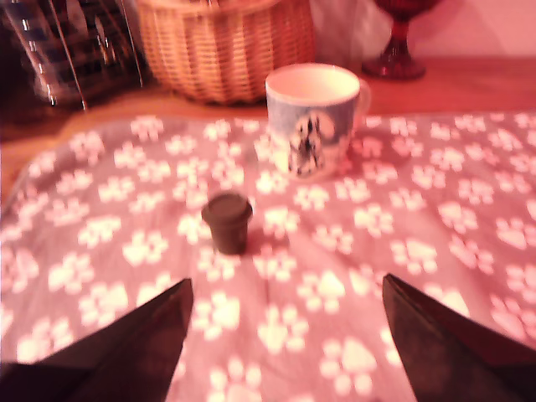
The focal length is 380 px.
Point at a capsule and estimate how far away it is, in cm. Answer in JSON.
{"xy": [227, 221], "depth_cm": 25.6}
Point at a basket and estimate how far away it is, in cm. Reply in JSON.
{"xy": [221, 46], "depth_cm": 42.3}
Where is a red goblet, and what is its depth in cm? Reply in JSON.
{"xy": [400, 51], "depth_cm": 54.7}
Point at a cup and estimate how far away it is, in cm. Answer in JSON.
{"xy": [314, 117], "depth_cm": 31.2}
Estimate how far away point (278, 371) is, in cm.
21.7
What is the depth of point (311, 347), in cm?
22.7
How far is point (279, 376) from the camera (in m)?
0.21
